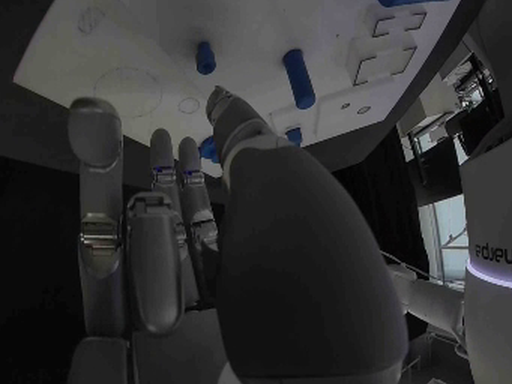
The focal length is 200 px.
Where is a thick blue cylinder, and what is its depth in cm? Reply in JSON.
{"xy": [293, 62], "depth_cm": 13.8}
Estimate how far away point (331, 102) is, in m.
0.24
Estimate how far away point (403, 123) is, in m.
1.12
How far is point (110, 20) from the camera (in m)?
0.09
